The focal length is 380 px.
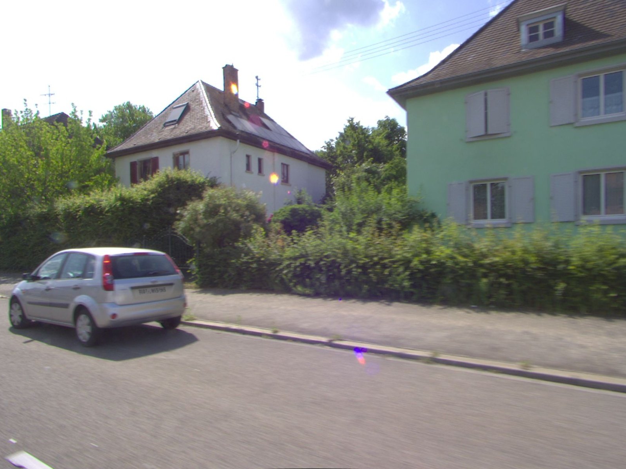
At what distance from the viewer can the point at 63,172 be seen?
21552 millimetres

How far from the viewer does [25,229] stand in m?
18.7

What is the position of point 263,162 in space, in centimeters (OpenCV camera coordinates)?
(-295, -418, 2306)

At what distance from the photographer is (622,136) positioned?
1161 cm

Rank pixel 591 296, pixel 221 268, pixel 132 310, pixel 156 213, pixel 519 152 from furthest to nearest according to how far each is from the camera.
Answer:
pixel 156 213 → pixel 519 152 → pixel 221 268 → pixel 591 296 → pixel 132 310

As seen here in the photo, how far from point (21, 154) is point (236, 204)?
14098 mm

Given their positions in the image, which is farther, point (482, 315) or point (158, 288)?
point (482, 315)

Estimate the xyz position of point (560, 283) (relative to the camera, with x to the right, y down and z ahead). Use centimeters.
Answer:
(488, 93, 758)

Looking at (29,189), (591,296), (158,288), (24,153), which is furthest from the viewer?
(29,189)

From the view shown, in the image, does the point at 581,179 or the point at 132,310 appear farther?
the point at 581,179

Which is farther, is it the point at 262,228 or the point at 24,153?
the point at 24,153

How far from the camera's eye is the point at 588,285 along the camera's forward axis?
7423 millimetres

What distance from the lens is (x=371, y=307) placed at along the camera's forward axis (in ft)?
27.6

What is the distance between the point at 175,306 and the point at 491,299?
6.43 m

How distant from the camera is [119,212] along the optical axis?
15.0 meters

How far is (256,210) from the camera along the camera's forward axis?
46.1ft

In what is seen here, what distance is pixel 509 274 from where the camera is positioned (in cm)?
807

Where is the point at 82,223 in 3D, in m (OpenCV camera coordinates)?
(-9.67, -0.44, 16.09)

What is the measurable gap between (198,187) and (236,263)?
25.3 feet

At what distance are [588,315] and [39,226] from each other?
69.1 feet

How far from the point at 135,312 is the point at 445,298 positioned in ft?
20.6

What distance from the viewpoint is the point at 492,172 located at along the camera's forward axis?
1343 cm

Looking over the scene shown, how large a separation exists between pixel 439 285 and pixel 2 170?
2257cm
